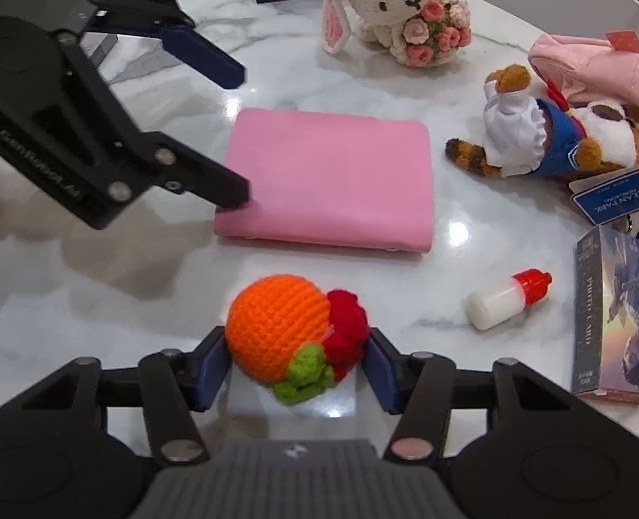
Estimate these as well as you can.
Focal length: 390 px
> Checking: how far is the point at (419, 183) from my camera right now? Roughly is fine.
18 cm.
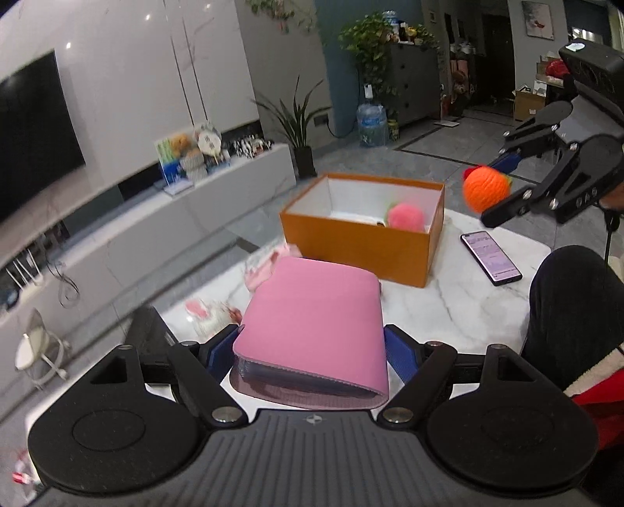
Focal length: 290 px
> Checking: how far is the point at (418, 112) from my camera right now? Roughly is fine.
274 cm.
